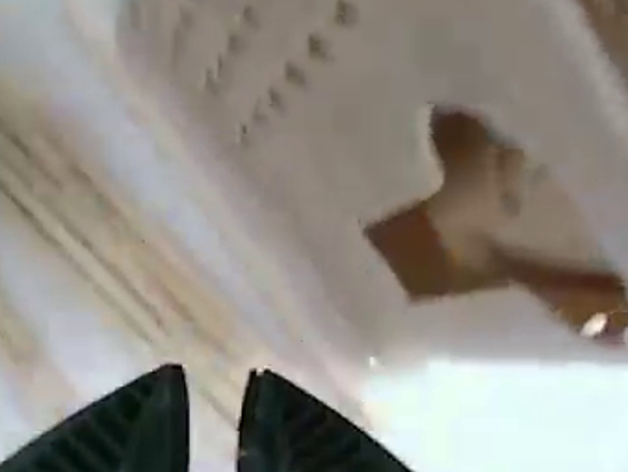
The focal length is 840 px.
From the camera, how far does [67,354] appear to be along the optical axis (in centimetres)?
23.2

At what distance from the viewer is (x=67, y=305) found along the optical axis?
0.233 m

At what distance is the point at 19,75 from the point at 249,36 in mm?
90

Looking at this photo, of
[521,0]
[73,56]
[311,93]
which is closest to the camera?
[521,0]

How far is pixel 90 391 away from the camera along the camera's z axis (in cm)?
23.2

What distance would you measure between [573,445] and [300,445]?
0.192 metres

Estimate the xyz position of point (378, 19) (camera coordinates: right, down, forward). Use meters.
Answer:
(0.011, -0.037, 0.145)

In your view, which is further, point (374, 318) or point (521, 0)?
point (374, 318)

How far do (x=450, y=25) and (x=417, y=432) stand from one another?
16.3 centimetres

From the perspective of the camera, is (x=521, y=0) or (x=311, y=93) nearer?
(x=521, y=0)

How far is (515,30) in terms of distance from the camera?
0.394 ft

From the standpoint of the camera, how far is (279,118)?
20.5 cm

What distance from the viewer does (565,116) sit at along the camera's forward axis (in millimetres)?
124

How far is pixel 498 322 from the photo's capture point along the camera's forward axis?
18.9cm

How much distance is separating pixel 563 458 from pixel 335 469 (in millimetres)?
193

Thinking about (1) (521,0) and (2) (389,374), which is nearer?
(1) (521,0)

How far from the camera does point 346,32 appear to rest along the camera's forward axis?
156 millimetres

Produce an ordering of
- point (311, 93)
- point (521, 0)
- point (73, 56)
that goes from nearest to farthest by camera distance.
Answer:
point (521, 0), point (311, 93), point (73, 56)

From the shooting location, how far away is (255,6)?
179mm

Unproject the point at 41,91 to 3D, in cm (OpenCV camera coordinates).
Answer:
(-8.1, -4.3, 24.3)

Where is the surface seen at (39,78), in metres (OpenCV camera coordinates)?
(-0.082, -0.047, 0.244)

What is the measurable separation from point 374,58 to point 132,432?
0.264 ft

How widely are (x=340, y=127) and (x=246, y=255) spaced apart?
8.3 centimetres
